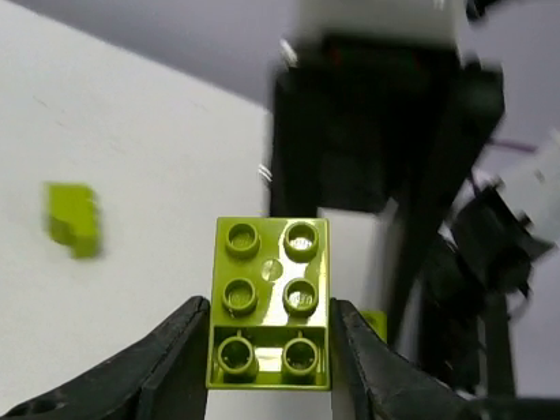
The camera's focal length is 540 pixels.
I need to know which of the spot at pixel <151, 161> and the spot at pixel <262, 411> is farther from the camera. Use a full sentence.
Between the spot at pixel <262, 411> and the spot at pixel <151, 161>, the one that lies farther from the camera is the spot at pixel <151, 161>.
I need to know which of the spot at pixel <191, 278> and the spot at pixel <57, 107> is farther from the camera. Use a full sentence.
Between the spot at pixel <57, 107> and the spot at pixel <191, 278>, the one that lies farther from the camera is the spot at pixel <57, 107>.
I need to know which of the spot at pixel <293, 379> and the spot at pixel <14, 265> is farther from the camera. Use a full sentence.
Between the spot at pixel <14, 265> and the spot at pixel <293, 379>, the one that lies farther from the camera is the spot at pixel <14, 265>.
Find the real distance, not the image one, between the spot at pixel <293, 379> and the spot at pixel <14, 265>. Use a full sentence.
Between the spot at pixel <293, 379> and the spot at pixel <14, 265>, the distance is 38.8 cm.
